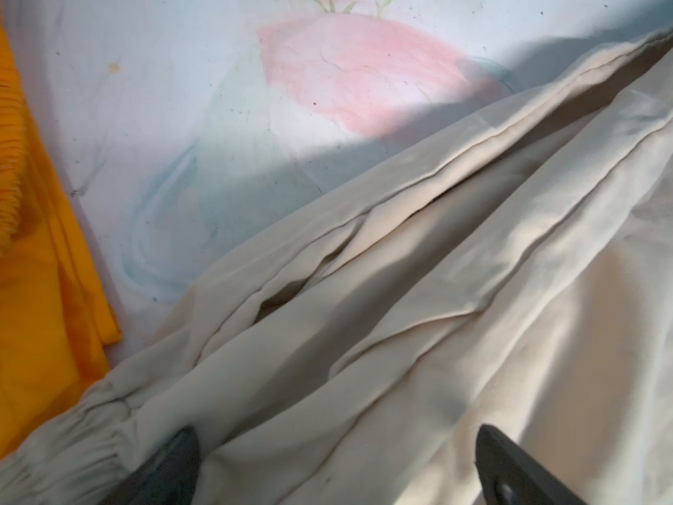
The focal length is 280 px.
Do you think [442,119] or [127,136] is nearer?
[127,136]

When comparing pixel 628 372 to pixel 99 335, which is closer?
pixel 99 335

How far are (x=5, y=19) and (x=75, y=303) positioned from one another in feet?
0.405

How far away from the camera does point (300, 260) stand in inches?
4.95

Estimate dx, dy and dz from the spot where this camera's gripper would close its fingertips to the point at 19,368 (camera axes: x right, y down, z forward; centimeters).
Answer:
(-11.0, -1.9, 0.6)

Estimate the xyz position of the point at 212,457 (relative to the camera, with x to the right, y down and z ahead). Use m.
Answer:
(-0.045, 0.070, 0.098)

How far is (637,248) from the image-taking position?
0.169 m

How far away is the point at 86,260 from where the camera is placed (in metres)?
0.126

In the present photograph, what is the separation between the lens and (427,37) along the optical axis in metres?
0.196

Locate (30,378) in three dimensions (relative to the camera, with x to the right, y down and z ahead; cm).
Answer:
(-10.8, 4.1, 9.7)

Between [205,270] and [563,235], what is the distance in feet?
0.571

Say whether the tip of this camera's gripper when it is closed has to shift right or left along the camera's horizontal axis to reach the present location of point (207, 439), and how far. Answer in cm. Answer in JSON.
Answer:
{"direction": "left", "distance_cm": 4.5}

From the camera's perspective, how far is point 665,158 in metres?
0.154

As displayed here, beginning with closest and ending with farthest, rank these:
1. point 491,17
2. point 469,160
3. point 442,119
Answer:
point 469,160
point 442,119
point 491,17

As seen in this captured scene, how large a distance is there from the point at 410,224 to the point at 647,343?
14.3 centimetres

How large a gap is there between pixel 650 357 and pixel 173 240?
0.845ft

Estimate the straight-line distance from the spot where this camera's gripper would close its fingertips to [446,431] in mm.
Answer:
53

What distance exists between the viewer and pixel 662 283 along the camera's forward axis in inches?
6.32

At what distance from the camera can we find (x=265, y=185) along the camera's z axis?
156 mm

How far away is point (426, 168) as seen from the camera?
14.9cm

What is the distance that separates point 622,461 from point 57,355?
259mm

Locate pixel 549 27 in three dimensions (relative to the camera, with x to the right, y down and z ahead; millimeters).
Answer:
(162, -159, 228)

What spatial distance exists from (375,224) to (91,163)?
136 millimetres

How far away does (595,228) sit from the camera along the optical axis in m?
0.138

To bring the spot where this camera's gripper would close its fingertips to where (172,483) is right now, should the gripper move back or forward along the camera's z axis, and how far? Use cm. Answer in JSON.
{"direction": "back", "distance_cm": 1.8}

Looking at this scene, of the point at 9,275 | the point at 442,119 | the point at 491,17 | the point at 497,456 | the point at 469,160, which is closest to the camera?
the point at 497,456
